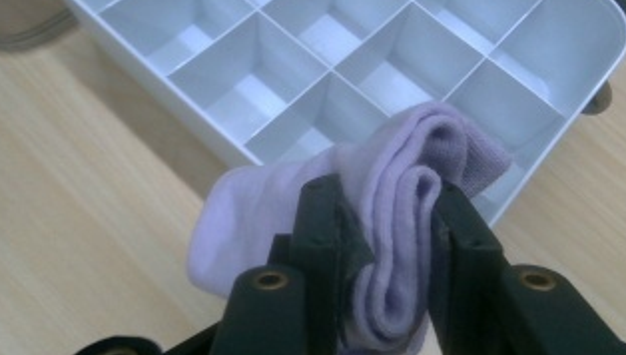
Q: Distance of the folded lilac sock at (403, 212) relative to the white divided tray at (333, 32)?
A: About 27.2 cm
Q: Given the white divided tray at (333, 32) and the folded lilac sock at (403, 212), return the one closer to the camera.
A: The folded lilac sock
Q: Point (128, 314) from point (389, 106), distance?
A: About 21.5 cm
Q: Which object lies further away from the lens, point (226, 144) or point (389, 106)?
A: Point (389, 106)
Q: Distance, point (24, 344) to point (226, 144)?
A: About 16.3 cm
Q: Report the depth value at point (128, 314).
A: About 25.7 cm
